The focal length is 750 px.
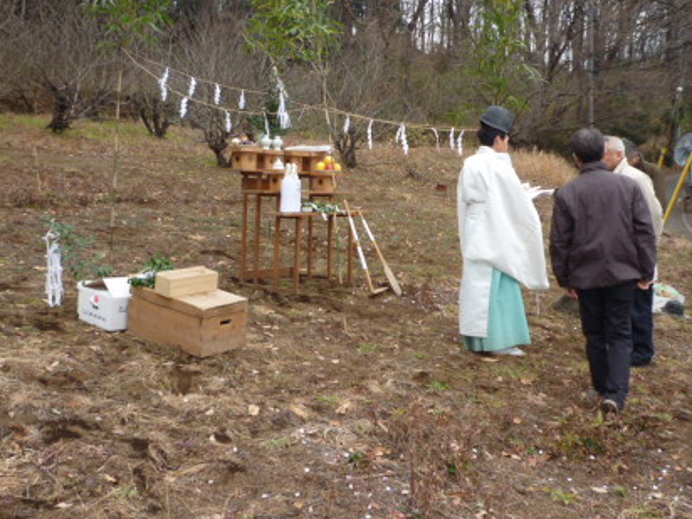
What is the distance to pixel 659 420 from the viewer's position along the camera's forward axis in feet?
14.9

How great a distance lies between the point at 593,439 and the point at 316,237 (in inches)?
218

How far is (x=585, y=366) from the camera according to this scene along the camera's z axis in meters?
5.58

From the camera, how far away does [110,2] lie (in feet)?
20.0

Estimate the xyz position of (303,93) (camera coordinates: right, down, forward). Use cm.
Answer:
(-97, -380, 1696)

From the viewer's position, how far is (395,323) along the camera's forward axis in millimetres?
6230

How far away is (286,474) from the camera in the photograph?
349cm

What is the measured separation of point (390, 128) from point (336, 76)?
297 cm

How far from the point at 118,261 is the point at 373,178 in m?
10.2

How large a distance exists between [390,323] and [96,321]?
235cm

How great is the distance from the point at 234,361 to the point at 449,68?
932 inches

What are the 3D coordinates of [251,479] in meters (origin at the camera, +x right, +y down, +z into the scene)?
(-0.43, 0.99, 3.42)

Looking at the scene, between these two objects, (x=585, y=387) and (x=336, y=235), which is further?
(x=336, y=235)

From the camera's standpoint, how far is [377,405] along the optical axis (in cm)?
440

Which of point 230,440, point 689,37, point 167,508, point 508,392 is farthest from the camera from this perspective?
point 689,37

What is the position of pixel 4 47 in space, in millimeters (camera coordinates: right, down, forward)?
(-7154, -4435, 15620)

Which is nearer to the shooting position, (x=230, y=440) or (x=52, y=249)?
(x=230, y=440)

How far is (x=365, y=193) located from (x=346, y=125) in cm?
312

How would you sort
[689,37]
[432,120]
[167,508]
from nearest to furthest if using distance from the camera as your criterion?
1. [167,508]
2. [432,120]
3. [689,37]

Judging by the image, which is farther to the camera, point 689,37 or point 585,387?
point 689,37

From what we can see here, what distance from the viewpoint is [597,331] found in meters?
4.50

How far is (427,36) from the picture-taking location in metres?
32.8

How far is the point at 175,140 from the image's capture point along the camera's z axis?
18.3 meters
